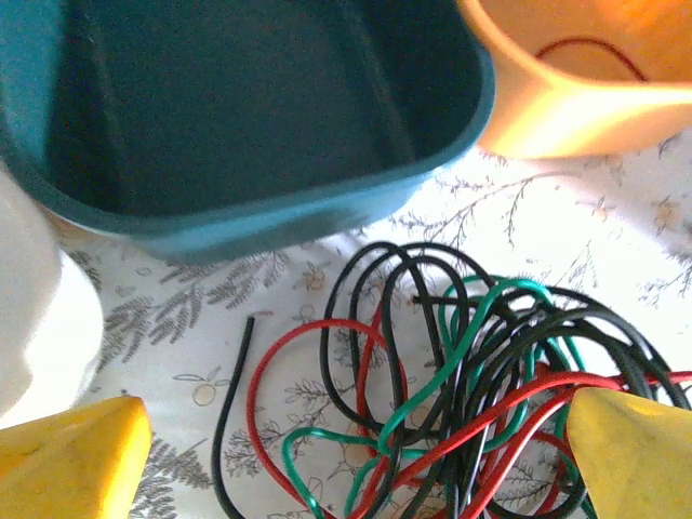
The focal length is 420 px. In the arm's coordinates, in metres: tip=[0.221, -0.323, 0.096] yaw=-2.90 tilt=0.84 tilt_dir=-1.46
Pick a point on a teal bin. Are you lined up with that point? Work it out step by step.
Teal bin: at (212, 130)
Spot straight below the gripper: (327, 419)
Offset right in the image ≈ -0.058 m
Offset up in the image ≈ 0.130 m
Image right, in the arm's axes = (cos(yaw), sin(yaw)) = (cos(-2.90), sin(-2.90)) = (-0.971, -0.239)
Image up, in the arm's axes = (-sin(yaw), cos(yaw)) = (0.239, -0.971)
Move = offset right × image right + offset up × image up = -0.058 × (-0.971, -0.239) + 0.130 × (0.239, -0.971) = (0.087, -0.112) m
Target = tip + move = (0.221, -0.323) + (0.087, -0.112) = (0.308, -0.435) m
Length of the move = √(0.087² + (-0.112)²) = 0.142 m
Lined up (within 0.02 m)? 0.142 ≥ 0.02, so no
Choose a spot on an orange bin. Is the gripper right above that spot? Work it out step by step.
Orange bin: at (595, 72)
Spot straight below the gripper: (327, 419)
Offset right in the image ≈ 0.153 m
Offset up in the image ≈ 0.188 m
Image right, in the arm's axes = (cos(yaw), sin(yaw)) = (cos(-2.90), sin(-2.90)) = (-0.971, -0.239)
Image up, in the arm's axes = (-sin(yaw), cos(yaw)) = (0.239, -0.971)
Move = offset right × image right + offset up × image up = 0.153 × (-0.971, -0.239) + 0.188 × (0.239, -0.971) = (-0.104, -0.219) m
Target = tip + move = (0.221, -0.323) + (-0.104, -0.219) = (0.117, -0.542) m
Length of the move = √((-0.104)² + (-0.219)²) = 0.242 m
Lined up (within 0.02 m)? 0.242 ≥ 0.02, so no
